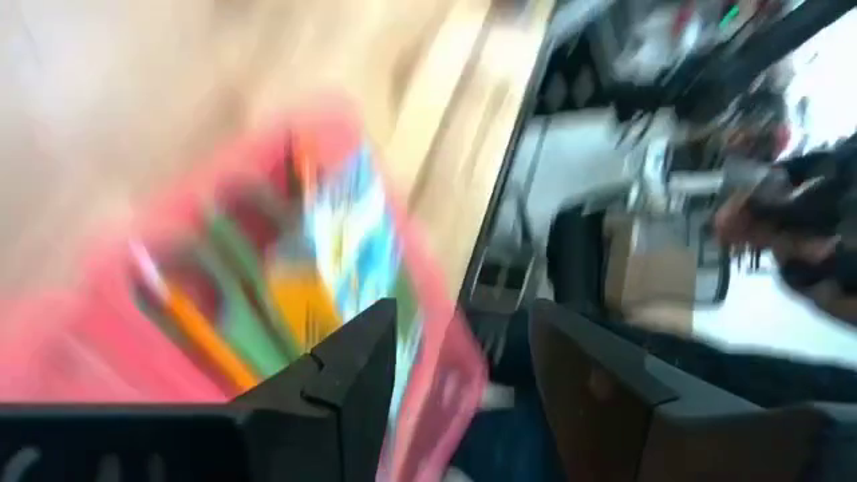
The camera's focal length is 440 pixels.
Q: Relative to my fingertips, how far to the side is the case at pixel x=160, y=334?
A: Looks like 12.1 cm left.
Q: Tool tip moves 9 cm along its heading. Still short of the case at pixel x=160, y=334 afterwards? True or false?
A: false
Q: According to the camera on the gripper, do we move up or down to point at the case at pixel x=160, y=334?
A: Down, as the camera sees it.
